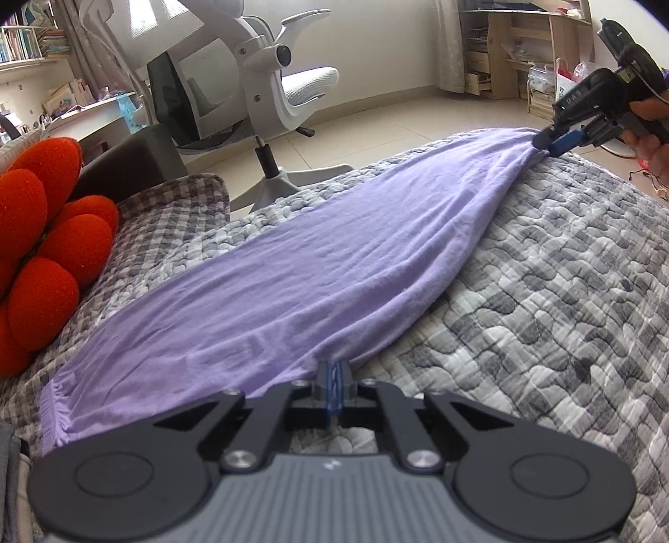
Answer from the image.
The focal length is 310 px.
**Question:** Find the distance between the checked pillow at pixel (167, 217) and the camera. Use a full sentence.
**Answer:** In camera coordinates, the checked pillow at pixel (167, 217) has a depth of 48.3 cm.

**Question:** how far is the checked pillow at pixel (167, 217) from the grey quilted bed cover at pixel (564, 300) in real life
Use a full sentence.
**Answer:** The real-world distance between the grey quilted bed cover at pixel (564, 300) and the checked pillow at pixel (167, 217) is approximately 56.1 cm.

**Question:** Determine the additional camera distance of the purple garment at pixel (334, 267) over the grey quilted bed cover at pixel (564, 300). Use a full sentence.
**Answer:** The purple garment at pixel (334, 267) sits deeper in the scene than the grey quilted bed cover at pixel (564, 300), by 6.5 cm.

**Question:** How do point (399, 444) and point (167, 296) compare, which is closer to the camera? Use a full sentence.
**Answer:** Of point (399, 444) and point (167, 296), the lower depth value goes to point (399, 444).

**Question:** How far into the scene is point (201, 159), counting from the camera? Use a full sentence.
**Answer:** Point (201, 159) is at a depth of 180.8 cm.

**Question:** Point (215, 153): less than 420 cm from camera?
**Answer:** yes

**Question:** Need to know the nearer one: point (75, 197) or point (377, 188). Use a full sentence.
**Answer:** Point (75, 197) and point (377, 188) differ in depth, and the closer of them is point (377, 188).

